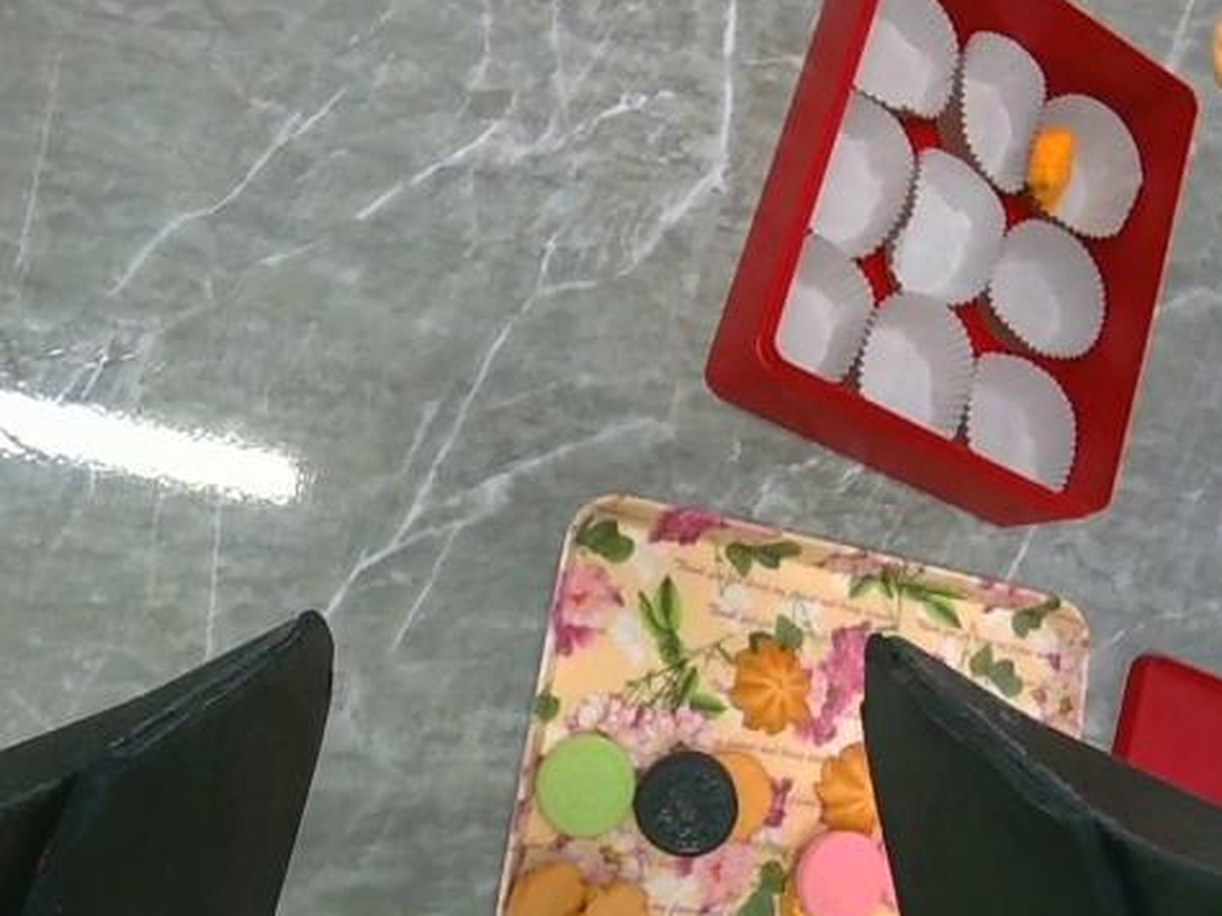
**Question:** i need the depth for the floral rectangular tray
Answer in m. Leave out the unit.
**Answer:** 0.464

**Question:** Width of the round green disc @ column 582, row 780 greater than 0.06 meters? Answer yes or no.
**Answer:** no

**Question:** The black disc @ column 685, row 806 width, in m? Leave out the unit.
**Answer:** 0.044

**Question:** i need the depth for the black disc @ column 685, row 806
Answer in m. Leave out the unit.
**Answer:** 0.438

